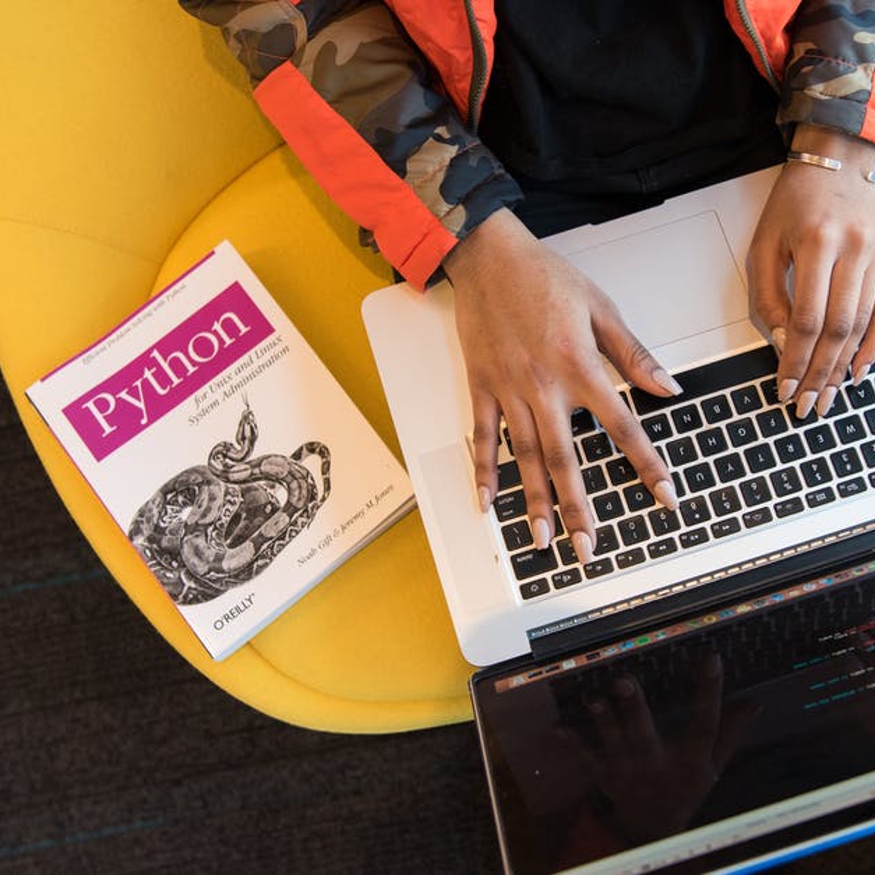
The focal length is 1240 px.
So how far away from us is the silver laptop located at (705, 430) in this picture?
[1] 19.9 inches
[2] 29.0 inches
[2]

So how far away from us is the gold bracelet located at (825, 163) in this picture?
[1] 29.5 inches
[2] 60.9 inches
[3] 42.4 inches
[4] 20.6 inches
[1]

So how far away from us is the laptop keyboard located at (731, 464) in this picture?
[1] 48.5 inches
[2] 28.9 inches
[2]

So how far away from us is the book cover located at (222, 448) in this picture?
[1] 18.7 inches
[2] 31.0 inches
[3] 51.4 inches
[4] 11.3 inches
[2]

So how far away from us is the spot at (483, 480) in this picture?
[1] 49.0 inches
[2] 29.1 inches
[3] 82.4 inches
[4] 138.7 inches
[2]

